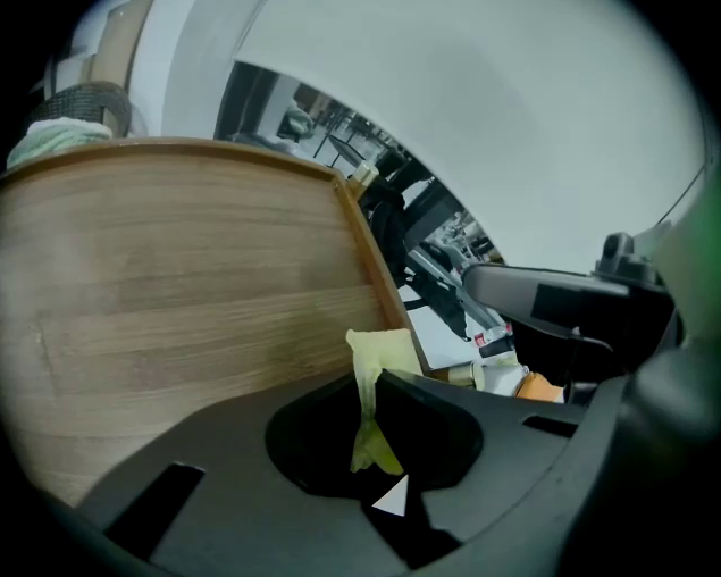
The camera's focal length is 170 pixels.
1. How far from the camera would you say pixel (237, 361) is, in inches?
3.1
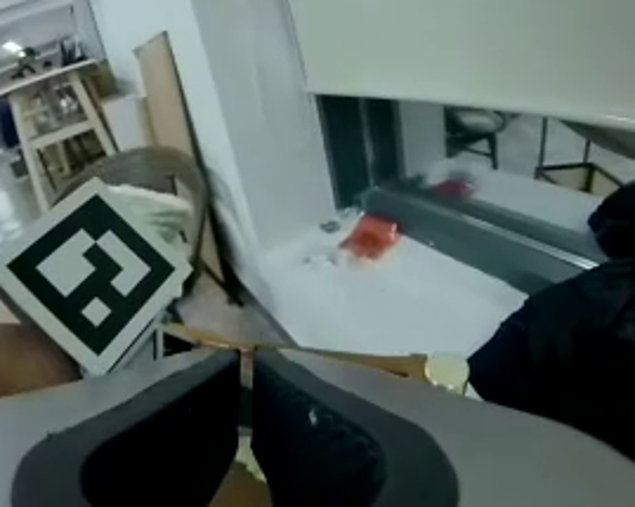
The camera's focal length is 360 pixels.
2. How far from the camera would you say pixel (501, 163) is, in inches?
55.7
